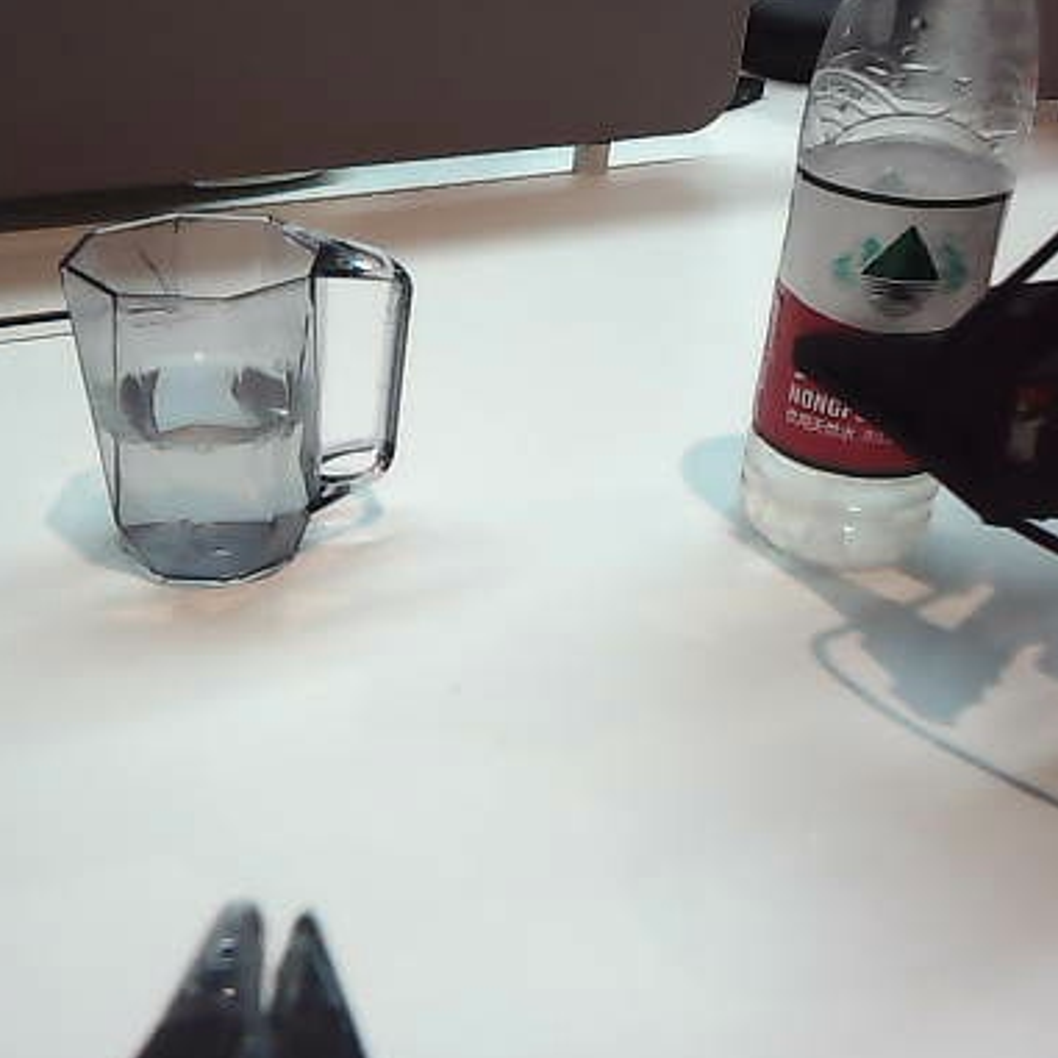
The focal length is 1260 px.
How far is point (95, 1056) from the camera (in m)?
0.265
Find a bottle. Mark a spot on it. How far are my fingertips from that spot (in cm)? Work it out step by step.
Where the fingertips would meet: pixel (272, 963), depth ≈ 9.5 cm
Bottle: pixel (917, 109), depth ≈ 36.4 cm
Forward = object depth − fingertip depth = 36.4 − 9.5 = 26.9 cm
Right of the fingertips ≈ 15.9 cm
Down from the fingertips ≈ -13.8 cm
Distance = √(forward² + right² + down²) = √(26.9² + 15.9² + (-13.8)²) = 34.2 cm
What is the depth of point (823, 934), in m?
0.295
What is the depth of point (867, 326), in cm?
39.5
